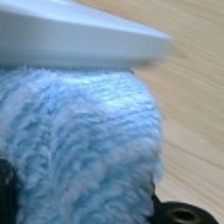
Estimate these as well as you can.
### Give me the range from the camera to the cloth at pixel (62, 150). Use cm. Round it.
8 cm

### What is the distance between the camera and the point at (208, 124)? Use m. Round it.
0.25 m

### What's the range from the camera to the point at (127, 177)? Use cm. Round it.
7 cm

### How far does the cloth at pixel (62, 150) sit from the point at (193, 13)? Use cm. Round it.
27 cm

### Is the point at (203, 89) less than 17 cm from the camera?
No

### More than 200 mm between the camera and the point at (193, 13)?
Yes

